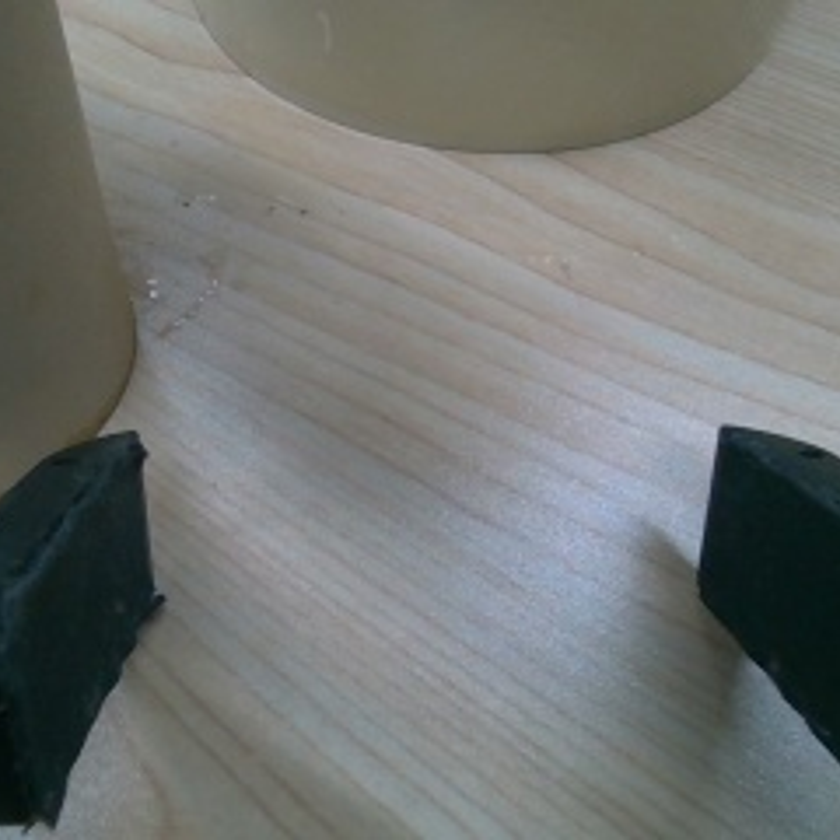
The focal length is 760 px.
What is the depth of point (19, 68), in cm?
6.5
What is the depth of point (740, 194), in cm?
13.9
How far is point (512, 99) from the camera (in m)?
0.14
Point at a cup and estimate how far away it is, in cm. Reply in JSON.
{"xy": [453, 75], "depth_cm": 13.4}
